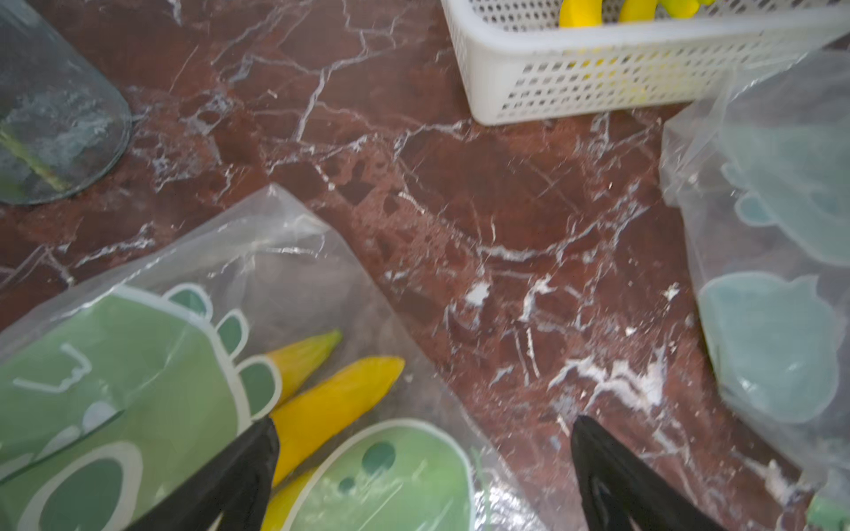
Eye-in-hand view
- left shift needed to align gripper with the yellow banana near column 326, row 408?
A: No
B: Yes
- B
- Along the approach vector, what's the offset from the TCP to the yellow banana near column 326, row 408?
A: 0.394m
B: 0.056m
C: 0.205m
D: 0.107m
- B
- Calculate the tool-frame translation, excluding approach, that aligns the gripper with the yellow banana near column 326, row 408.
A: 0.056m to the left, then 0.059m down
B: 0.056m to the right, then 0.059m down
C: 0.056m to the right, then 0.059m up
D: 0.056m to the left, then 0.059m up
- A
